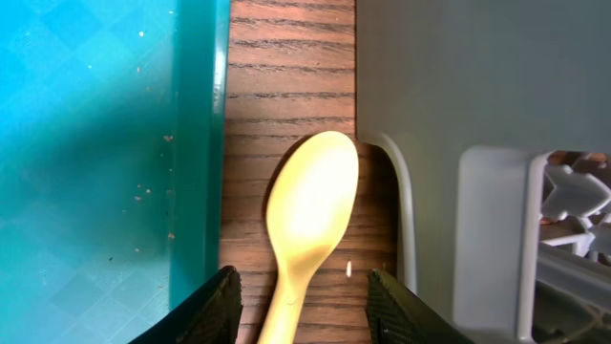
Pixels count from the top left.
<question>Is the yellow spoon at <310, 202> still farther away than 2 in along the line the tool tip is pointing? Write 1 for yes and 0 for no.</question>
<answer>0</answer>
